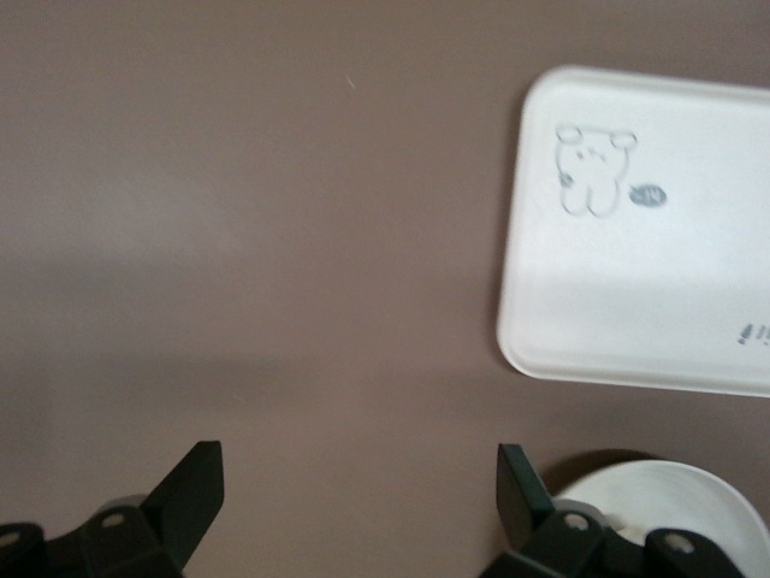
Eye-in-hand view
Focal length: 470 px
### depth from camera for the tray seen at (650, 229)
343 mm

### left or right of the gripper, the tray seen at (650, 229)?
right

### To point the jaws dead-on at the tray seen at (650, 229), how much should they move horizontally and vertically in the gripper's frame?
204 mm to the right and 94 mm up

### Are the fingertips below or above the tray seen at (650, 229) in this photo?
below

